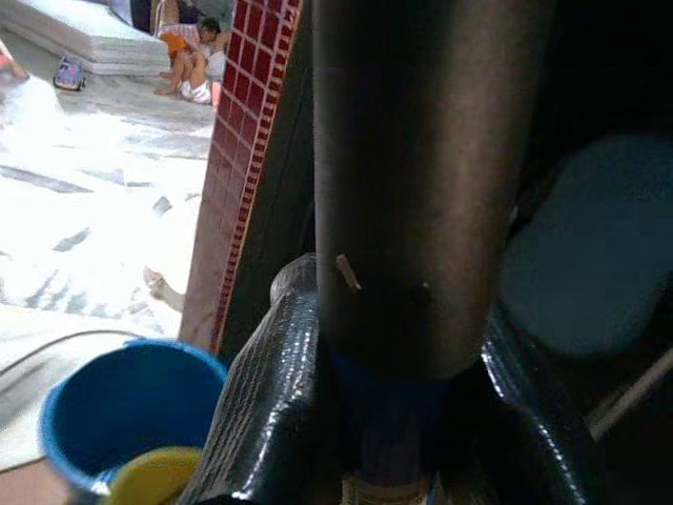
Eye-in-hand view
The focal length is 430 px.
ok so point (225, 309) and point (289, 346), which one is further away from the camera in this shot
point (225, 309)

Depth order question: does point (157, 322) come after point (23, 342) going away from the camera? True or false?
true

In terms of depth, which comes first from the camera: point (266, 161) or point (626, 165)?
point (266, 161)

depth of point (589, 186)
87.1cm

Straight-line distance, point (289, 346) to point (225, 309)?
85.3cm

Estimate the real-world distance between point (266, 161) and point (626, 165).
70.7cm

